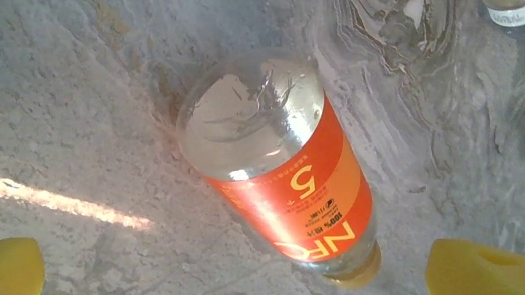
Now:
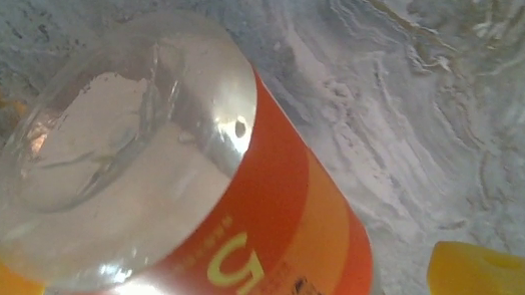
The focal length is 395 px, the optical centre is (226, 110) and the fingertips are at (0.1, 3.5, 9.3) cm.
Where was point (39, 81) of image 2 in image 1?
[187, 81]
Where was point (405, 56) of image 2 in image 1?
[379, 64]
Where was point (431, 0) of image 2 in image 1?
[391, 28]
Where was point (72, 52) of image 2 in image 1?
[205, 63]
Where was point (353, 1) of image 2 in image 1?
[348, 29]
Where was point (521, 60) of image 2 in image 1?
[447, 66]
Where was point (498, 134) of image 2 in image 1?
[440, 118]
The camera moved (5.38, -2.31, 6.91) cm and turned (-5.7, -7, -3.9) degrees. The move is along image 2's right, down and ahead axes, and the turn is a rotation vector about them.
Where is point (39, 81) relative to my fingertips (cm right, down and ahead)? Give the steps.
Match in image 1: (187, 81)
Lens distortion: small
Corrected for the turn = (187, 81) rotated by (5.7, 7, 3.9) degrees = (239, 40)
Parallax in x = 239 - 39 = 200 px
Pixels from centre = 239 - 226 = 13 px
Depth = (focal length × move right - pixels from centre × move ahead) / parallax = (395 × 5.38 - 13 × 6.91) / 200 = (2125.1 - 89.83) / 200 = 2035.27 / 200 = 10.2 cm
Right of the camera = (x - centre x) × depth / focal length = (39 - 226) × 10.2 / 395 = -4.8 cm
Down from the camera = (y - centre y) × depth / focal length = (81 - 110) × 10.2 / 395 = -0.7 cm
Offset = (right, down, depth) - fingertips = (-4.8, -0.7, 10.2) - (0.1, 3.5, 9.3) = (-4.9, -4.2, 0.9) cm
Would closing now pinch that exact spot? no
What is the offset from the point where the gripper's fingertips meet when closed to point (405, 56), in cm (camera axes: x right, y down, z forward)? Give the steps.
Match in image 1: (379, 64)
Lens distortion: small
Corrected for the turn = (379, 64) rotated by (5.7, 7, 3.9) degrees = (445, 33)
Parallax in x = 445 - 405 = 40 px
Pixels from centre = 445 - 226 = 219 px
Depth = (focal length × move right - pixels from centre × move ahead) / parallax = (395 × 5.38 - 219 × 6.91) / 40 = (2125.1 - 1513.29) / 40 = 611.81 / 40 = 15.3 cm
Right of the camera = (x - centre x) × depth / focal length = (405 - 226) × 15.3 / 395 = 6.9 cm
Down from the camera = (y - centre y) × depth / focal length = (56 - 110) × 15.3 / 395 = -2.1 cm
Offset = (right, down, depth) - fingertips = (6.9, -2.1, 15.3) - (0.1, 3.5, 9.3) = (6.8, -5.6, 6.0) cm
Would closing now pinch that exact spot? no
